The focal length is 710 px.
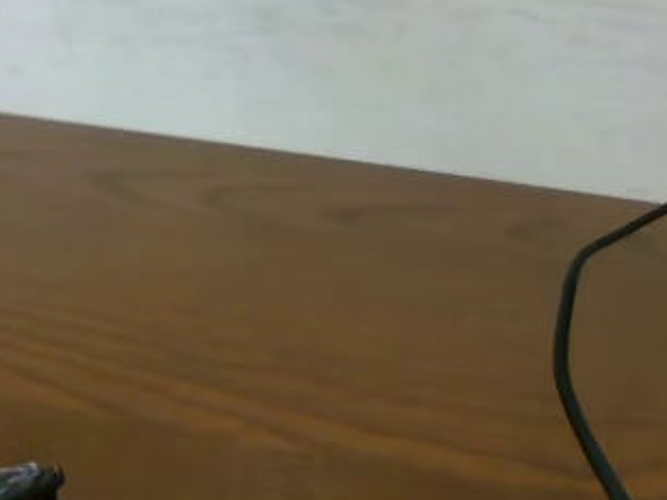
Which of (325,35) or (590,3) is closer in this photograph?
(590,3)

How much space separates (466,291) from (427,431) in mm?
134

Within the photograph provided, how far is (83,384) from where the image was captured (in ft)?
1.182

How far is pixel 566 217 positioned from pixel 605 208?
1.62 inches

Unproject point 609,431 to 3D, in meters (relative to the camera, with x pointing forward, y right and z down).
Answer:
(0.340, 0.139, 0.092)

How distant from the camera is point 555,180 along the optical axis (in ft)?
1.917

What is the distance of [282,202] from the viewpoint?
548mm

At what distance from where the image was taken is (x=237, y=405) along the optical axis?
0.350 meters

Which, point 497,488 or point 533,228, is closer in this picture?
point 497,488

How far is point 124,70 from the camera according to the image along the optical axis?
0.633 metres

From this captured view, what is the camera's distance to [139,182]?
1.867 ft

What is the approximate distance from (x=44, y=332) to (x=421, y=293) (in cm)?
21.9

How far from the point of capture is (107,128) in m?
0.666

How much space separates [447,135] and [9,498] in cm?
53.6

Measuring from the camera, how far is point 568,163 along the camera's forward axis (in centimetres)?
57.5

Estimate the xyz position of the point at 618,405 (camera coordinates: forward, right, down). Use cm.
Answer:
(35.6, 15.1, 8.2)

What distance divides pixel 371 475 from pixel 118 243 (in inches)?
10.19

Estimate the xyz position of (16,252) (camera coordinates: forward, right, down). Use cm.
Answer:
(47.0, -20.3, 0.2)

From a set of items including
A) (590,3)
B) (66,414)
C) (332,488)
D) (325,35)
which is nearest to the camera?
(332,488)

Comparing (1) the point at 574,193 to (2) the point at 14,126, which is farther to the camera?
(2) the point at 14,126

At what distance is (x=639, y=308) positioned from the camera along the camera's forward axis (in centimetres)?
43.8

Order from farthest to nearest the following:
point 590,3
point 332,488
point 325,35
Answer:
point 325,35, point 590,3, point 332,488

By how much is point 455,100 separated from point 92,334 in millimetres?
339
